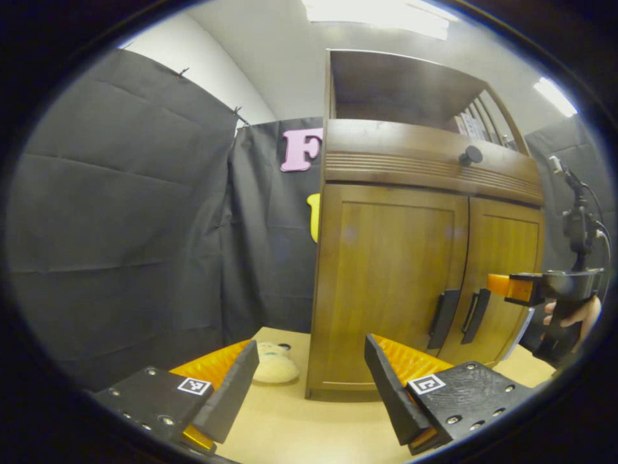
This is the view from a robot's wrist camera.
Query: Please determine whether the surface at column 347, row 309 is closer to the camera than the surface at column 288, row 321.
Result: yes
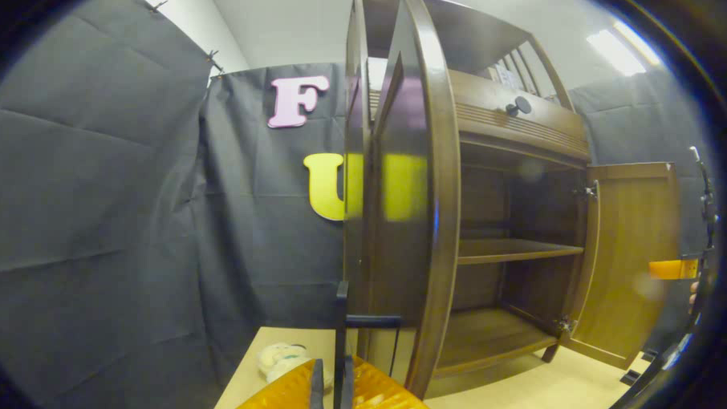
Query: Please determine whether the surface at column 298, row 399 is closer to the camera than the surface at column 431, row 352.
Result: yes
